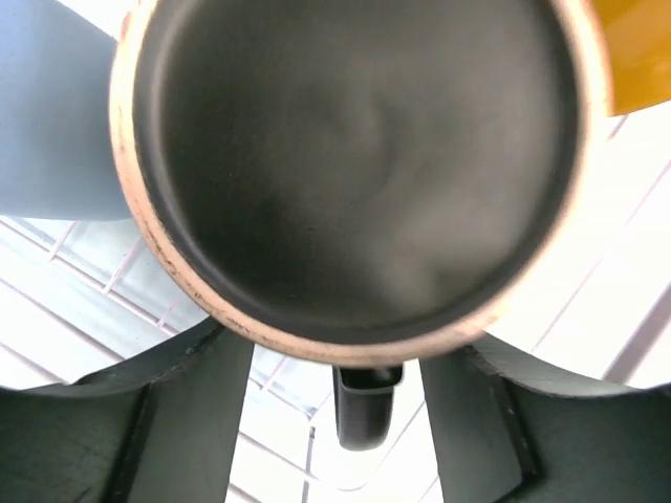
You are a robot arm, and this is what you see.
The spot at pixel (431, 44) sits 3 in from the camera.
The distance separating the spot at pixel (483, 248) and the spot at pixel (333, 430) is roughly 7 in.
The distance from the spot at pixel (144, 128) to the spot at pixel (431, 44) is 2 in.
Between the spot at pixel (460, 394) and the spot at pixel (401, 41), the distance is 3 in.
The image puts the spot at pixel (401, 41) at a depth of 3 in.
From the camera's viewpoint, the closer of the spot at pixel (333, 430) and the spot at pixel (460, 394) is the spot at pixel (460, 394).
